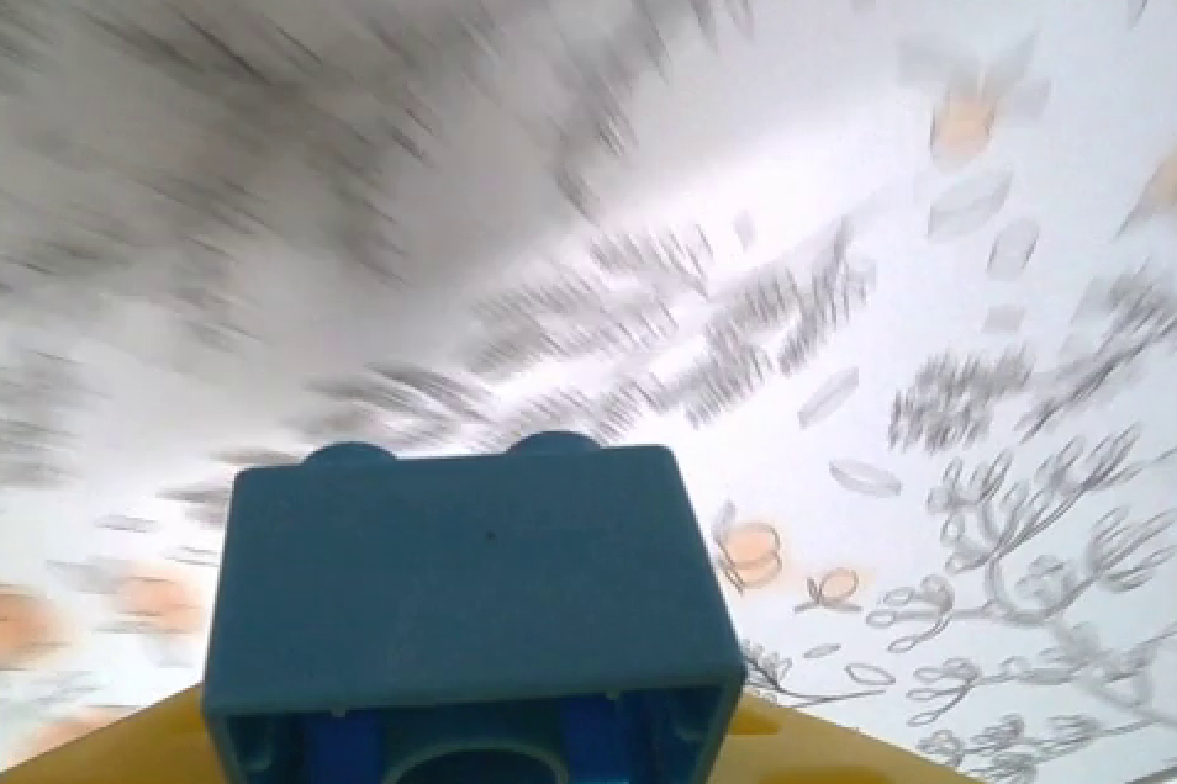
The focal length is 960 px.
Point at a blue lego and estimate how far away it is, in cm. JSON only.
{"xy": [477, 661], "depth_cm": 5.6}
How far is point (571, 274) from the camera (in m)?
0.135
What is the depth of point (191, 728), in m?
0.079
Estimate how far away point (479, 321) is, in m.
0.137
